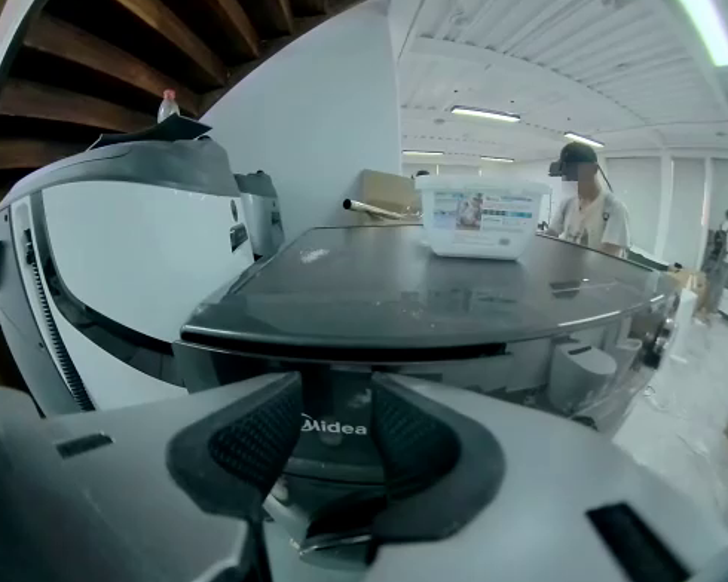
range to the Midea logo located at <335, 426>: 0.125 metres.
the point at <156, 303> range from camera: 0.268 metres.
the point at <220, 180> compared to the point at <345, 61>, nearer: The point at <220, 180>.
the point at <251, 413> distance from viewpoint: 0.066 metres.
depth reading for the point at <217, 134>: 1.090 metres.
